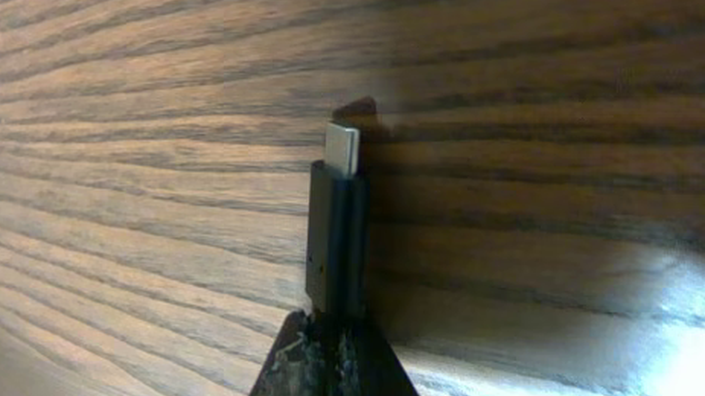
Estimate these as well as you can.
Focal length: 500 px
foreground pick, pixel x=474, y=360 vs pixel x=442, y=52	pixel x=442, y=52
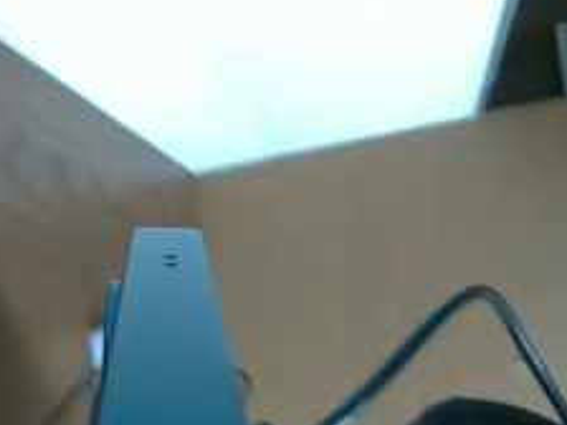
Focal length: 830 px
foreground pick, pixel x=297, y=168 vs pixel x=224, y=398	pixel x=224, y=398
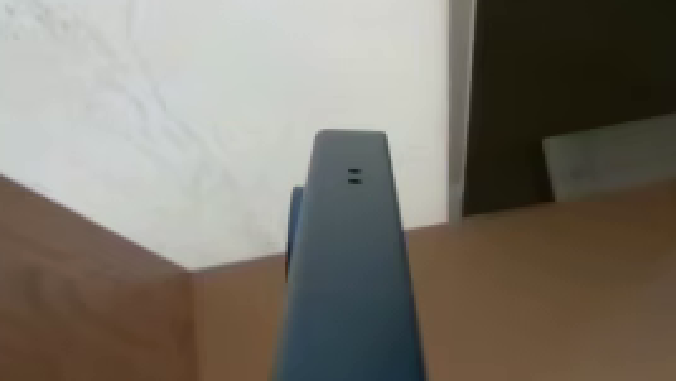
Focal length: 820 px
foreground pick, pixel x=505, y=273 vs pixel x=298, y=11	pixel x=298, y=11
